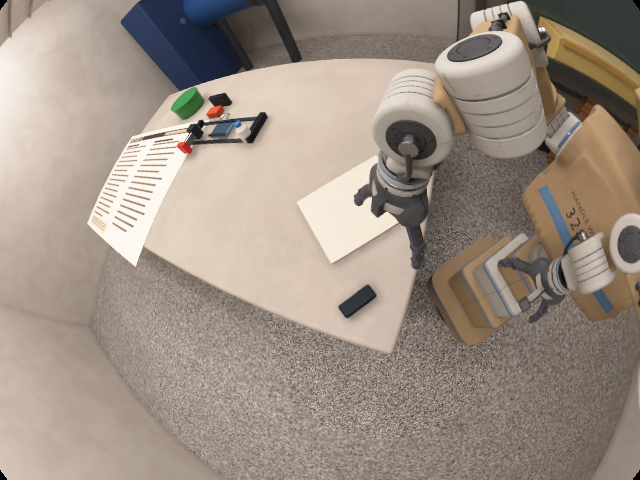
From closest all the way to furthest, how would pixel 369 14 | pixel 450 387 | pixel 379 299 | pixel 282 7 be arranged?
pixel 379 299 → pixel 450 387 → pixel 369 14 → pixel 282 7

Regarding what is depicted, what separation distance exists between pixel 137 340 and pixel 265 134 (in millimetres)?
2483

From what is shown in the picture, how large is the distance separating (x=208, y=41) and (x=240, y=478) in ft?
16.894

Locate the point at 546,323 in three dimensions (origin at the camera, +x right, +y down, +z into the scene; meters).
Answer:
(1.539, 0.567, 1.016)

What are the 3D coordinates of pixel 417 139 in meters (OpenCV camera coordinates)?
(0.070, -0.072, 0.151)

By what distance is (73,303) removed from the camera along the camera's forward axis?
2010mm

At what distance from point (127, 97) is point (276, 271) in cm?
365.5

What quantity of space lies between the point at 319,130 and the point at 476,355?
61.62 inches

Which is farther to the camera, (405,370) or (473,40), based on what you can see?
(405,370)

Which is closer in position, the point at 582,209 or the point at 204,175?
the point at 582,209

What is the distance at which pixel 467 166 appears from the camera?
155.0 cm

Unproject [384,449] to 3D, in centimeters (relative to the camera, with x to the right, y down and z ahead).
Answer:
(41.5, 134.8, 106.8)

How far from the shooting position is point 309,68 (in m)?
1.245

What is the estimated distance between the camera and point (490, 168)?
4.880 ft

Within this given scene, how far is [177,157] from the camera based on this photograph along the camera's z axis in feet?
4.257

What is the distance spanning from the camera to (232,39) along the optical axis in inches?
96.21

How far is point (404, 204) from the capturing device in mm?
247

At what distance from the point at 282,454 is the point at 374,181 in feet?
6.210

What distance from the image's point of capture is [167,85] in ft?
8.862

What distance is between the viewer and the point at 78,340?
1787 mm

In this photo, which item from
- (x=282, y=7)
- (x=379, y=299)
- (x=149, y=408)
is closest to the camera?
(x=379, y=299)

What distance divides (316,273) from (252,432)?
1506 millimetres

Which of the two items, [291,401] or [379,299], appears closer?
[379,299]
